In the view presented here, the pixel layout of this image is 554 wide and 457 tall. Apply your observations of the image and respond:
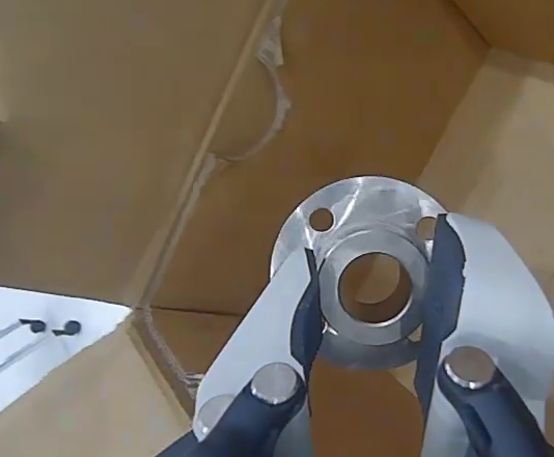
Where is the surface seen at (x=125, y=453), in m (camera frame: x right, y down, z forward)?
(-0.061, 0.091, 0.208)

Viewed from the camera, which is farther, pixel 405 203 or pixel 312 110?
pixel 312 110

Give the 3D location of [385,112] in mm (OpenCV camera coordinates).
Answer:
(60, -66, 287)

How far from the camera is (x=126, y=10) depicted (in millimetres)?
213

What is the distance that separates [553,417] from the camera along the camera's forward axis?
0.231m

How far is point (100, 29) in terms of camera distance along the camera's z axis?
0.213 metres

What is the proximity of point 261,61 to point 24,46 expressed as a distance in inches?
3.64

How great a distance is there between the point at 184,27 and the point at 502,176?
18.9 cm

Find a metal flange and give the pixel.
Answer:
[365,272]

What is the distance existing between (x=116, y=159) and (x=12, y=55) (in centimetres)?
5.3

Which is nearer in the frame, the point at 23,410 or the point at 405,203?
the point at 405,203

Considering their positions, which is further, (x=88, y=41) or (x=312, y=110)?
(x=312, y=110)

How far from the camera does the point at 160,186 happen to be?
0.814ft

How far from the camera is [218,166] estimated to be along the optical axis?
25.6 centimetres

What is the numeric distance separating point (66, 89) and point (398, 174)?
7.37 inches

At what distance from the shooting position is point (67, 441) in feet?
0.744

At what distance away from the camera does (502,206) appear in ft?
0.920

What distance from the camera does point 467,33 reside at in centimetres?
28.8
